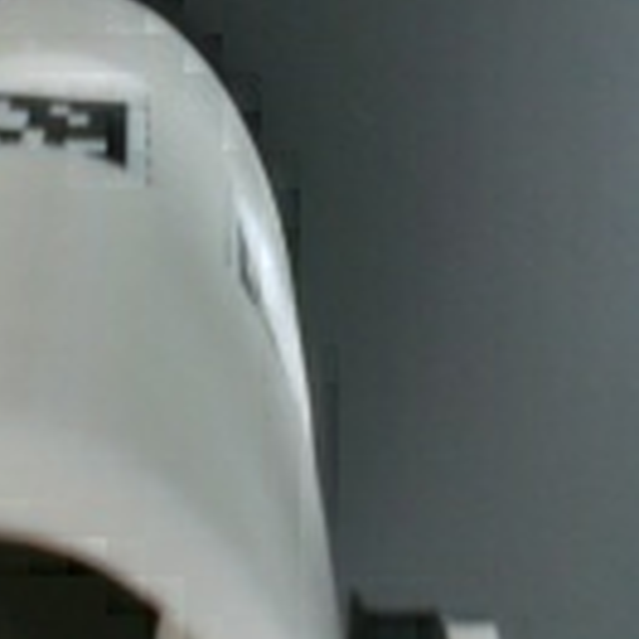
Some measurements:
[request] Under 200 mm from the camera, the point at (384, 128)? True or false?
[reply] True
[request] Under 300 mm from the camera, the point at (288, 94)? True or false?
[reply] True
[request] Under 81 mm from the camera, the point at (268, 60)? True or false?
[reply] False
[request] Under 300 mm from the camera, the point at (428, 254)? True or false?
[reply] True
[request] Under 370 mm from the camera, the point at (476, 21)? True or false?
[reply] True
[request] Under 300 mm from the camera, the point at (588, 239)? True or false?
[reply] True
[request] How far from the point at (428, 254) is the point at (476, 21)?
[reply] 29 mm or so.
[request] Estimate the camera's range to the point at (515, 457).
[reply] I'd estimate 177 mm.
